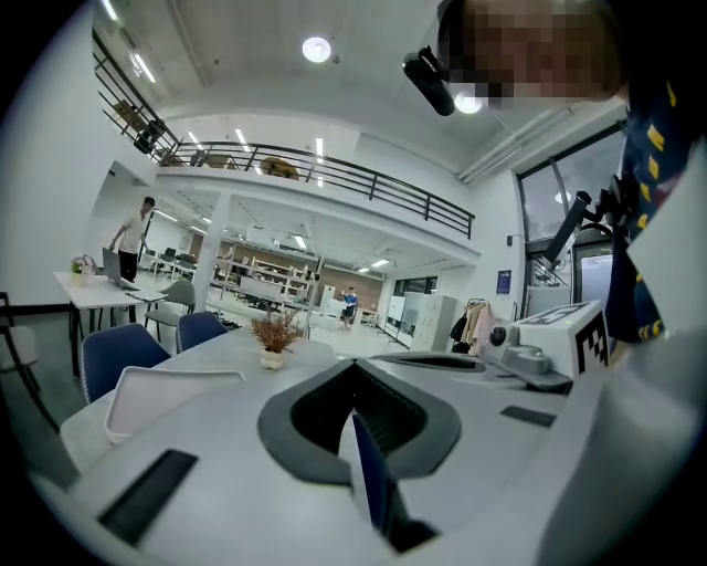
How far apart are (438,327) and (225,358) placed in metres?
4.039

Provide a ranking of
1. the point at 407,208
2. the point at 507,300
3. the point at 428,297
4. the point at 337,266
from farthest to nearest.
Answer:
the point at 337,266, the point at 428,297, the point at 407,208, the point at 507,300

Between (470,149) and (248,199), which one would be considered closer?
(248,199)

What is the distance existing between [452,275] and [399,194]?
2.559 meters

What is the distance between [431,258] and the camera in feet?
14.934

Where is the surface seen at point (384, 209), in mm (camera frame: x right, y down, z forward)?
(598, -1306, 2901)

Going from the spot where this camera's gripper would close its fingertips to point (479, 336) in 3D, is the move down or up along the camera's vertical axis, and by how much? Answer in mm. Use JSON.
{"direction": "down", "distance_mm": 904}

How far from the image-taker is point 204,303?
7.874 ft

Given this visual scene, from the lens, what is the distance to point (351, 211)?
2.859 m

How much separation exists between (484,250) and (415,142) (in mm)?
3071

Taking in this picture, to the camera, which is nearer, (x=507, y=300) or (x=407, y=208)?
(x=507, y=300)

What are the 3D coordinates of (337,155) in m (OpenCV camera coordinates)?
(-0.501, -4.264, 4.908)

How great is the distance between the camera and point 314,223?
3923 millimetres

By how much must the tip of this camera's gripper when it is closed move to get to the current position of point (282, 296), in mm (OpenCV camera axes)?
(-1227, 227, 2678)

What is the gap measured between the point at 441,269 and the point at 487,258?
1.610 m

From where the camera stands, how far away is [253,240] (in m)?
2.592

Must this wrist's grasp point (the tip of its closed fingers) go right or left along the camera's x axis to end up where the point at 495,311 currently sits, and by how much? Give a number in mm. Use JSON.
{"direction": "right", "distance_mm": 2602}

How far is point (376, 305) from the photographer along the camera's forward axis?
6.562 metres

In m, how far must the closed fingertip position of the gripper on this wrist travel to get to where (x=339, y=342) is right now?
4.650

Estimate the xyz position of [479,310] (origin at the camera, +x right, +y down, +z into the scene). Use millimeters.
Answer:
(2267, 522, 2539)

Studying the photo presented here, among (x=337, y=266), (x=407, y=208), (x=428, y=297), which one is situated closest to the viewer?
(x=407, y=208)

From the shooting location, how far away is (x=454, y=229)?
3.522m

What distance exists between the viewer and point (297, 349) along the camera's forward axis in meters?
0.913

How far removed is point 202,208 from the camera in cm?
392.5

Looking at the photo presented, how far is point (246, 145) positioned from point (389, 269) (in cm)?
553.9

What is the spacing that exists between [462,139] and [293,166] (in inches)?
170.50

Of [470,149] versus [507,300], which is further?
[470,149]
